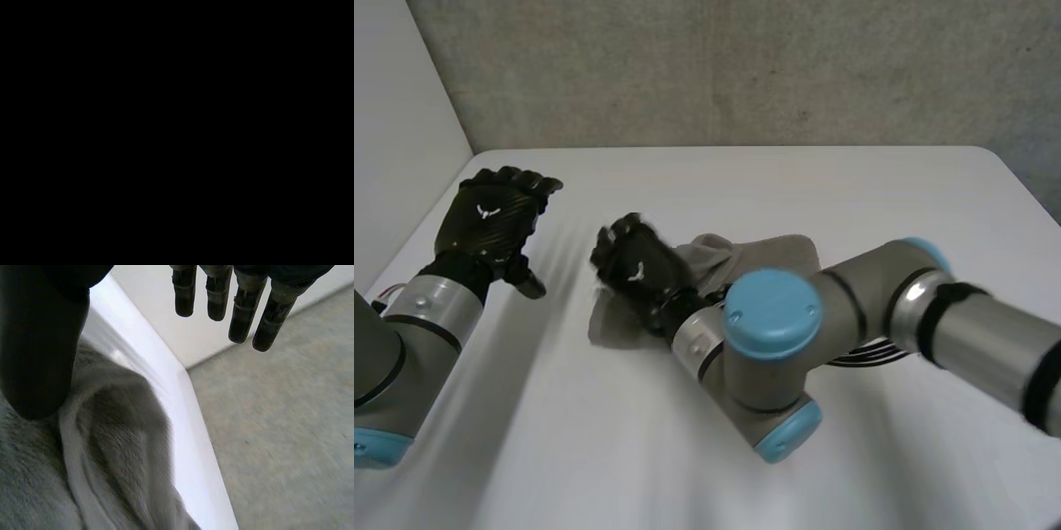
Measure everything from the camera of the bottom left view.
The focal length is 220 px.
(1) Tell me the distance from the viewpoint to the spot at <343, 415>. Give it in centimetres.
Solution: The depth is 53.3 centimetres.
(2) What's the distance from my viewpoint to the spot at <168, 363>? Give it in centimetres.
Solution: Estimated at 64.7 centimetres.
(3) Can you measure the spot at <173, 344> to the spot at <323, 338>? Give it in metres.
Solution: Roughly 0.464 metres in a straight line.
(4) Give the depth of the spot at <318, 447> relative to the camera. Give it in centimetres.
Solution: About 52.8 centimetres from the camera.
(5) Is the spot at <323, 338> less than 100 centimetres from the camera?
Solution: Yes.
